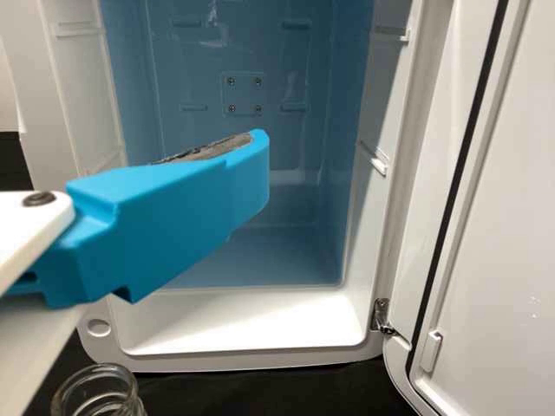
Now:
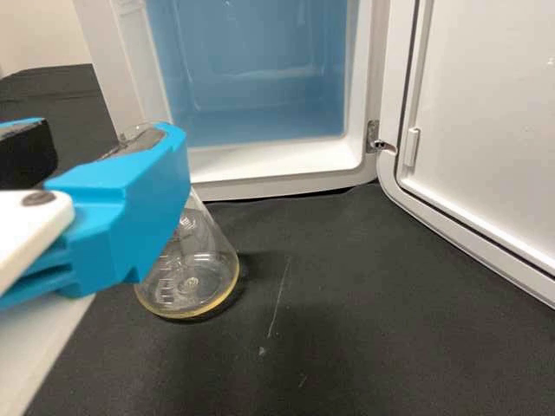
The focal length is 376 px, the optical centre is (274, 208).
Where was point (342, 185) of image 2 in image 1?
[339, 360]
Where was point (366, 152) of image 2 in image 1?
[371, 328]
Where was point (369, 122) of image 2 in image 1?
[377, 299]
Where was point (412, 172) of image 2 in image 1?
[429, 377]
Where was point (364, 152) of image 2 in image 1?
[369, 328]
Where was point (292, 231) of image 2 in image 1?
out of view
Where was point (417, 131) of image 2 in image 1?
[439, 337]
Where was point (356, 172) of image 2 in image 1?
[357, 348]
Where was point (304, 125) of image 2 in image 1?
[293, 262]
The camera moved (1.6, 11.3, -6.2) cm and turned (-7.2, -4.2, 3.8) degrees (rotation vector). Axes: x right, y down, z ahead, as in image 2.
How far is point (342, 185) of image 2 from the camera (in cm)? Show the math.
In image 1: (339, 360)
Lens distortion: small
Without the rotation = (339, 360) rotated by (7.2, 4.2, -3.8) degrees = (373, 304)
Disparity in y = 304 - 185 = 119 px
Pixels from centre = 304 - 208 = 96 px
Depth = (focal length * move down - pixels from centre * move ahead) / disparity = (376 * 11.3 - 96 * (-6.2)) / 119 = (4248.8 - (-595.2)) / 119 = 4844 / 119 = 40.7 cm
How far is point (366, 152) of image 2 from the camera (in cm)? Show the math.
In image 1: (371, 328)
Lens distortion: small
Without the rotation = (371, 328) rotated by (7.2, 4.2, -3.8) degrees = (404, 272)
Disparity in y = 272 - 152 = 120 px
Pixels from centre = 272 - 208 = 64 px
Depth = (focal length * move down - pixels from centre * move ahead) / disparity = (376 * 11.3 - 64 * (-6.2)) / 120 = (4248.8 - (-396.8)) / 120 = 4645.6 / 120 = 38.7 cm
